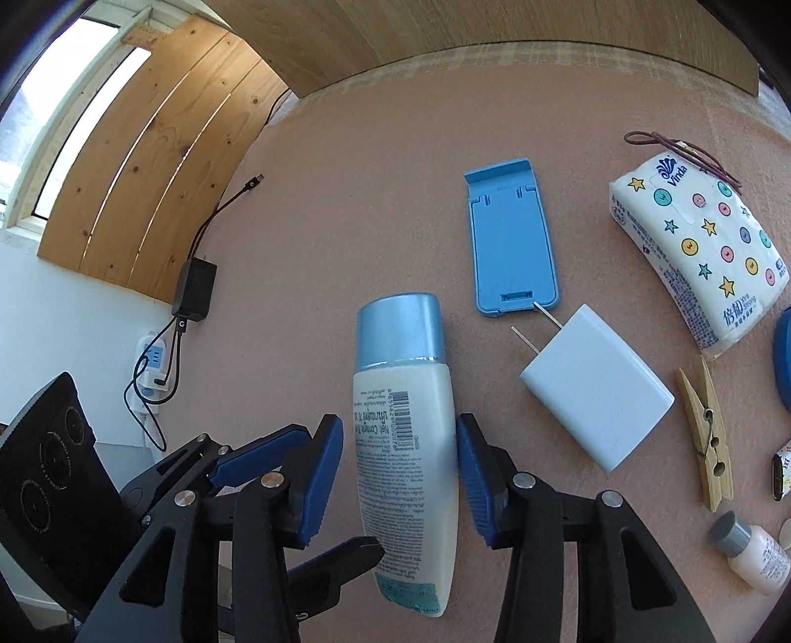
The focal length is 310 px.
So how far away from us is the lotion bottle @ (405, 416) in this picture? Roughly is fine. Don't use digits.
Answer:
Eleven centimetres
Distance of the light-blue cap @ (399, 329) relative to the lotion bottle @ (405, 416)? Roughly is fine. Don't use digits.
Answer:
Three centimetres
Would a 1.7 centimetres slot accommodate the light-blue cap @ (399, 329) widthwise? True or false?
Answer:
False
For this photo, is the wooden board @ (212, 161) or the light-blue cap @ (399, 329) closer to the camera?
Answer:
The light-blue cap
